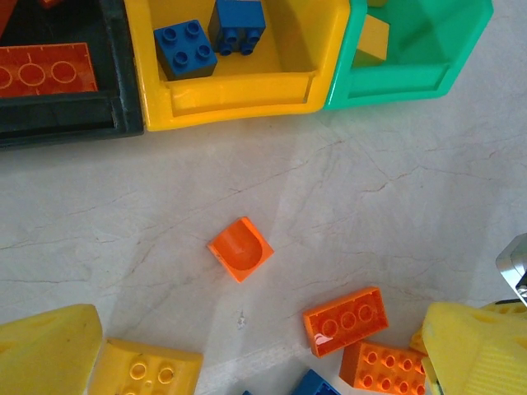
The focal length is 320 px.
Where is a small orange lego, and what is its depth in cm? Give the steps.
Location: (239, 247)
Opposite edges: (225, 230), (257, 267)
Size in pixels = √((257 − 225)² + (267 − 230)²) = 49 px
Actual size ≈ 3.3 cm
Depth = focal length × actual size ÷ size in pixels = 320 × 3.3 ÷ 49 = 21.6 cm
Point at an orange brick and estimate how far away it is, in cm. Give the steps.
Location: (347, 320)
Opposite edges: (337, 299), (354, 341)
Size in pixels = √((354 − 337)² + (341 − 299)²) = 45 px
Actual size ≈ 3.5 cm
Depth = focal length × actual size ÷ size in pixels = 320 × 3.5 ÷ 45 = 24.9 cm
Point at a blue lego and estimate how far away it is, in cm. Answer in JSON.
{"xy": [236, 26], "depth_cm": 20.8}
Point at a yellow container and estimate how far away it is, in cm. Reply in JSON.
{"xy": [286, 76], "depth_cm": 20.1}
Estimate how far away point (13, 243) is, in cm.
18.9
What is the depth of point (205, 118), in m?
0.196
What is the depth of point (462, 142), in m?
0.309
